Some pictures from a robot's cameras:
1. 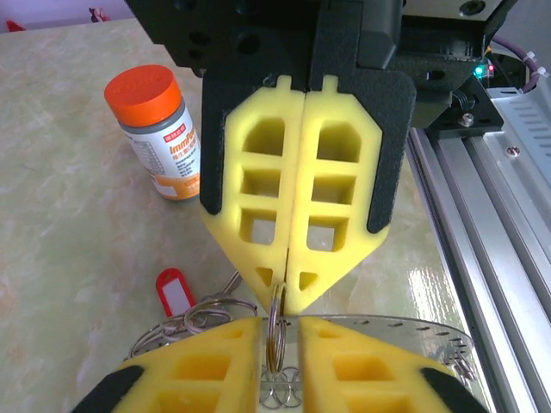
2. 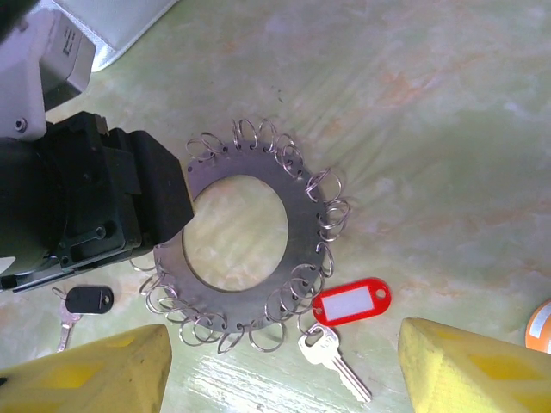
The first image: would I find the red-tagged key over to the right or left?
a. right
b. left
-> b.
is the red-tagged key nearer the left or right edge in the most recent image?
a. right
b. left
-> a.
